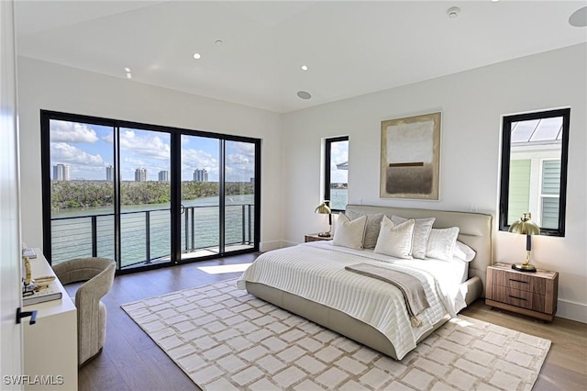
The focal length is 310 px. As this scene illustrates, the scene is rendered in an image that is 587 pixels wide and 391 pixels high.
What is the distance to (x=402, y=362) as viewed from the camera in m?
2.62

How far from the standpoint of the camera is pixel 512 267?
368 centimetres

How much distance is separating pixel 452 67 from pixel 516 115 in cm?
103

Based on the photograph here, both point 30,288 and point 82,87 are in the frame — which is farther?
point 82,87

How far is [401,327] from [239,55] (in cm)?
417

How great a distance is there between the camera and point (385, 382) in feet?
7.73

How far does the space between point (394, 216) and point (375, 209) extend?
1.51ft

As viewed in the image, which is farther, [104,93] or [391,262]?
[104,93]

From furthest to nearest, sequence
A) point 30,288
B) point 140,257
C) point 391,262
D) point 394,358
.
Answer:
point 140,257 > point 391,262 > point 394,358 > point 30,288

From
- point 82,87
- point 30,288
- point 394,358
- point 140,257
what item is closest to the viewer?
point 30,288

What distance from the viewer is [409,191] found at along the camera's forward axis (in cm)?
488

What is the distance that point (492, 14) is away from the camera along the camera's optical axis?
3.28 metres

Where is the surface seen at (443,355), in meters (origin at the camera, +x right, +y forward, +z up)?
(1.31, 2.73, -1.40)

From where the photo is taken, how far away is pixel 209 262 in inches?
229

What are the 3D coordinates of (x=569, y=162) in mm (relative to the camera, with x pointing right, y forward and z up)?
(3089, 3506, 365)

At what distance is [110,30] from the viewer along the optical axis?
12.5 ft

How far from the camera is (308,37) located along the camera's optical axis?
13.9 ft

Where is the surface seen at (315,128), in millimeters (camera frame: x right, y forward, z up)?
(451, 6277, 1353)

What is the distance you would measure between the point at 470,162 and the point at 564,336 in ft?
7.22

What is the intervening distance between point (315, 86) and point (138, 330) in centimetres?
450

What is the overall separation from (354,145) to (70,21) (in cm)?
427

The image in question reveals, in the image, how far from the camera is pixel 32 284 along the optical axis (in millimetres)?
2119

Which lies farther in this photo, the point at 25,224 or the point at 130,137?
the point at 130,137
